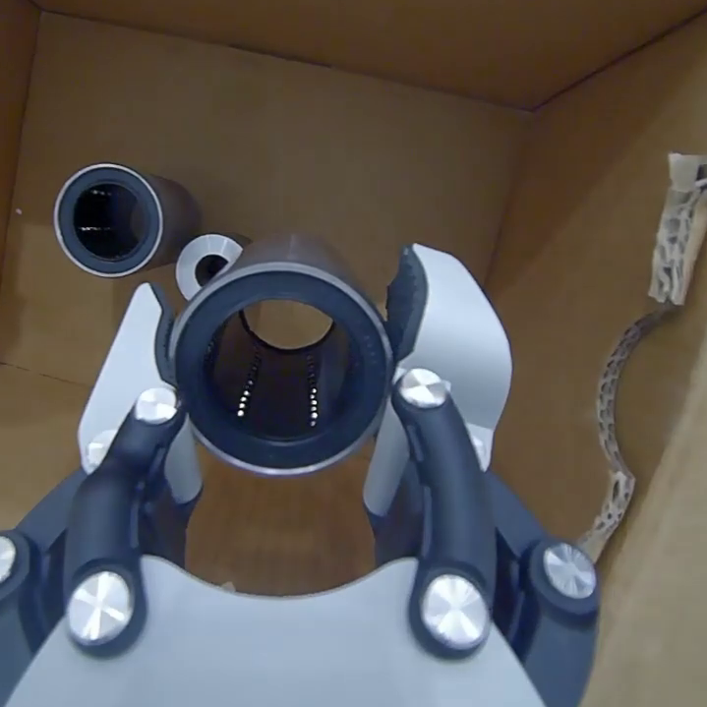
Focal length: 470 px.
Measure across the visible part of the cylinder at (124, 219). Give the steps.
Actual size ≈ 4.9 cm
Opposite edges: (108, 276), (139, 172)
Apparent size = sqrt((139 - 108)^2 + (276 - 172)^2) = 109 px
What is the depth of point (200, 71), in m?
0.262
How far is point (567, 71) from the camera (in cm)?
19.1
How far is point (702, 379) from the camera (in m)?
0.118
